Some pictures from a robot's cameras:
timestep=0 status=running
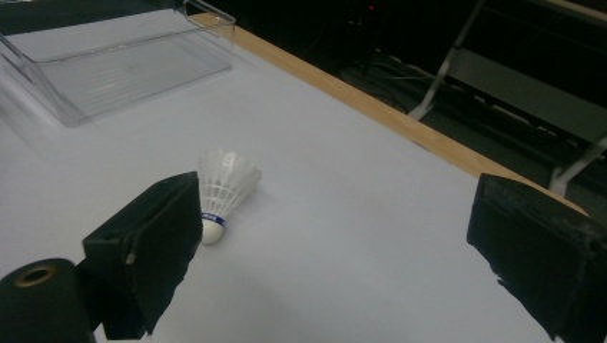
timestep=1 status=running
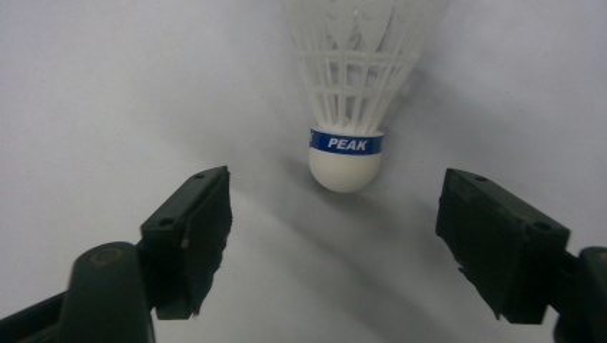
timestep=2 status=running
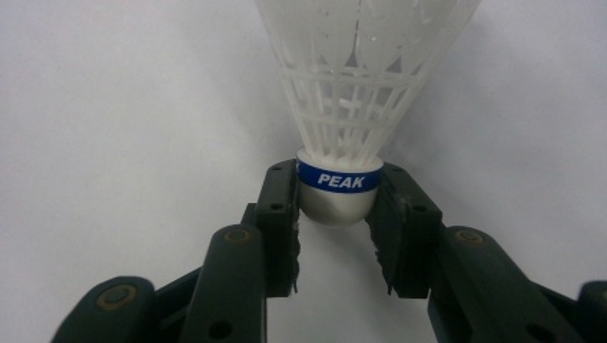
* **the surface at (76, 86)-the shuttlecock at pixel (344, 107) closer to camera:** shuttlecock at pixel (344, 107)
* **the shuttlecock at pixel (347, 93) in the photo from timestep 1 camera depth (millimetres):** 93
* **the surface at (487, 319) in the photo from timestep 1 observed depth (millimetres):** 124
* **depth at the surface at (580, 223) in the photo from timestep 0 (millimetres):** 61
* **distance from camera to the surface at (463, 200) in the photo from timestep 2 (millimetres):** 123
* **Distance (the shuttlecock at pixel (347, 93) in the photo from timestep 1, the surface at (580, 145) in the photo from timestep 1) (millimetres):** 98
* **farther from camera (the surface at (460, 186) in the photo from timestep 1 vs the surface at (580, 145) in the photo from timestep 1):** surface at (580, 145) in the photo from timestep 1
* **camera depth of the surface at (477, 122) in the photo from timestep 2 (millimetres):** 119
